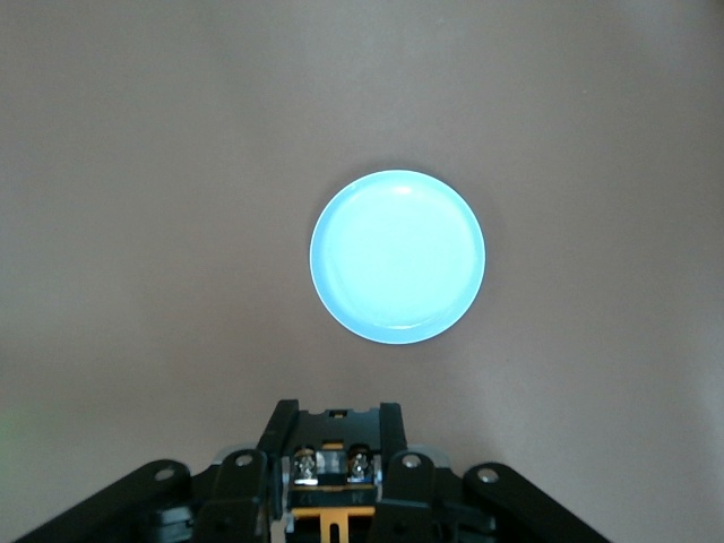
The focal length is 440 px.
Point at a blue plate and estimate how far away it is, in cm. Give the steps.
Pixel: (397, 257)
Endpoints: (310, 256), (485, 256)
Size in the image = 485 - 310 = 175 px
Actual size: about 18.7 cm
Depth = focal length * actual size / size in the image = 440 * 18.7 / 175 = 47.0 cm
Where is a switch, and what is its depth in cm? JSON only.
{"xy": [335, 466], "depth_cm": 13.1}
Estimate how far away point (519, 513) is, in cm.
9.5
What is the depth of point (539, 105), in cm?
45.2
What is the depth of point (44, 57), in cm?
48.0
